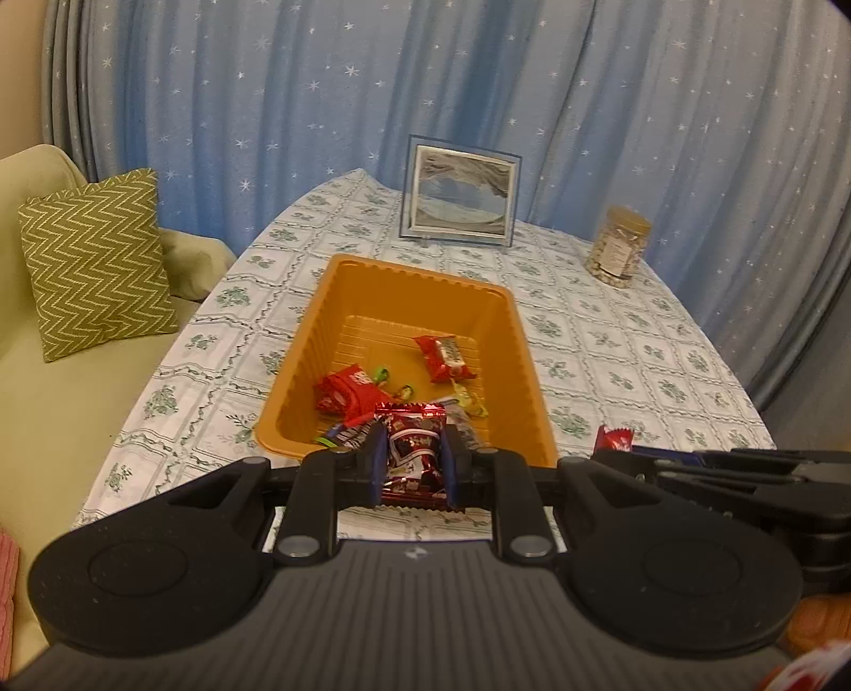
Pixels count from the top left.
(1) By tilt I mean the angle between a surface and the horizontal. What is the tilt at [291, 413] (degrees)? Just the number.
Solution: 74
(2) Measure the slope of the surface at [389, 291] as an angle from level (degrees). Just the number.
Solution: 74
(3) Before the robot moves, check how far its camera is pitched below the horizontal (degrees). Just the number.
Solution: 39
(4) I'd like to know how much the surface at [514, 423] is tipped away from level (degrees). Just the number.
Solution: 75
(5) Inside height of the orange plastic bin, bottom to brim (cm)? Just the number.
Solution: 6
